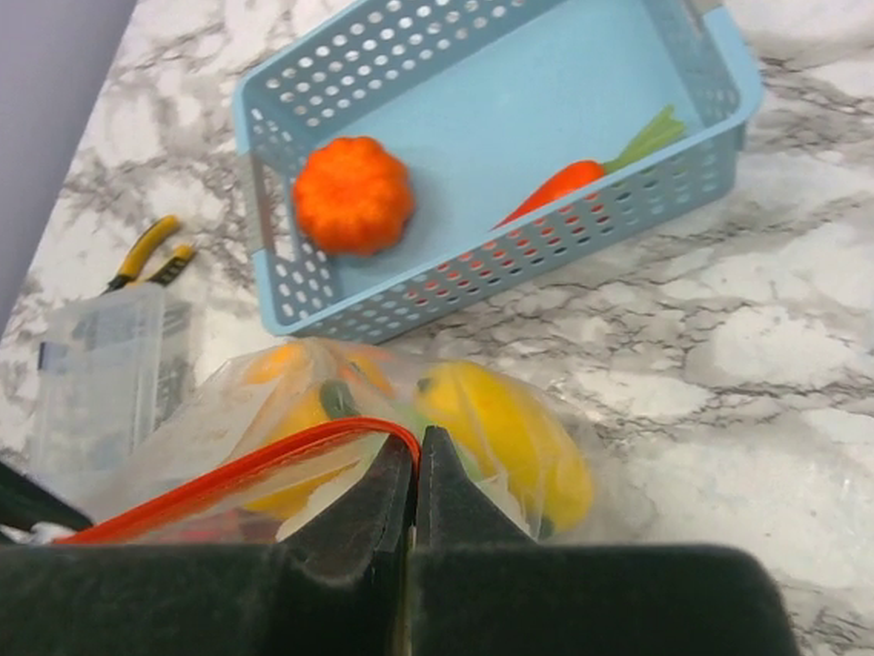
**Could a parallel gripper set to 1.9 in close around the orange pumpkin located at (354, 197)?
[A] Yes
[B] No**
B

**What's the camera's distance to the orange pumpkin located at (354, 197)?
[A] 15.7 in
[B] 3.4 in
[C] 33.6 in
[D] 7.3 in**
A

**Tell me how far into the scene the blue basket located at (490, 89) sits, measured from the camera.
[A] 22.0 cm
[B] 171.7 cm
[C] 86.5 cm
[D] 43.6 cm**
D

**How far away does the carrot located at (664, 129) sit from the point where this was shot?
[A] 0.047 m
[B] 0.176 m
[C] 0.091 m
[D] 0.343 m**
D

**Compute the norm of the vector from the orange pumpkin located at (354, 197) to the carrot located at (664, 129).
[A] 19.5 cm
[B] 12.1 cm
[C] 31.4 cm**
A

